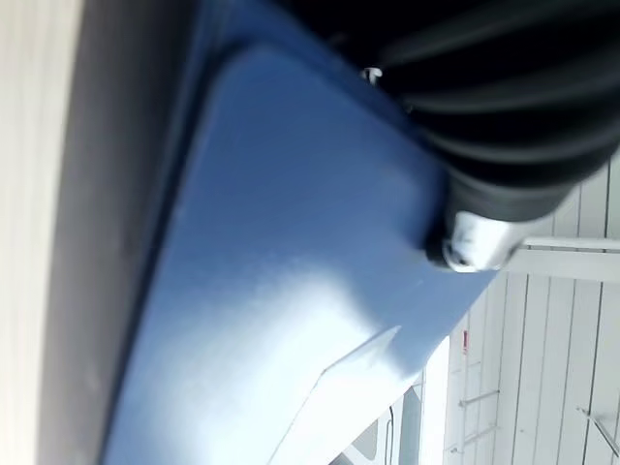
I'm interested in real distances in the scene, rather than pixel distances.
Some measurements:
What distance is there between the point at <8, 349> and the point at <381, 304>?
~39.3 cm
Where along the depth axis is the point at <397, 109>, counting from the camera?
~5.0 cm
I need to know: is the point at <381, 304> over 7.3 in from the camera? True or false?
False
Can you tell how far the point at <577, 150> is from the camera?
~4.0 cm
